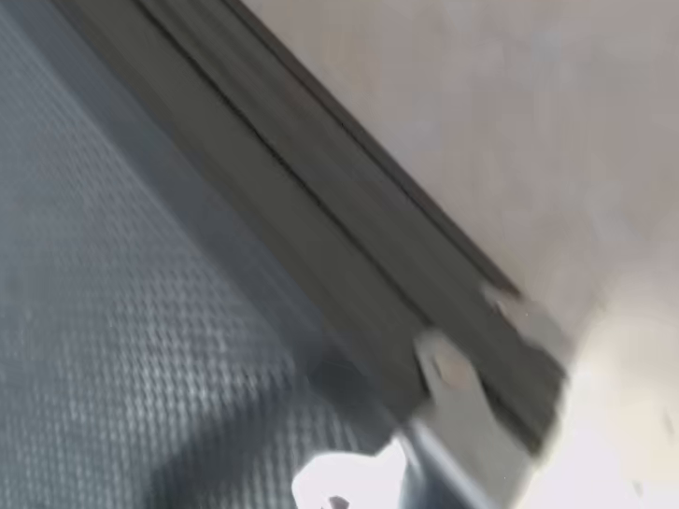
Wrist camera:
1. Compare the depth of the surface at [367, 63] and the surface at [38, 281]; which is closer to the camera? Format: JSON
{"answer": "surface at [38, 281]"}
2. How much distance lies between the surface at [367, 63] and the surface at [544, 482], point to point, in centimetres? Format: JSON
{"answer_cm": 9.2}
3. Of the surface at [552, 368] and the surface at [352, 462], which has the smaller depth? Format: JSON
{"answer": "surface at [352, 462]"}
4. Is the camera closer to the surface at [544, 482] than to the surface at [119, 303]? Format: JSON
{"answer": false}
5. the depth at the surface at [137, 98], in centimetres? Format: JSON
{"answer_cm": 9.6}
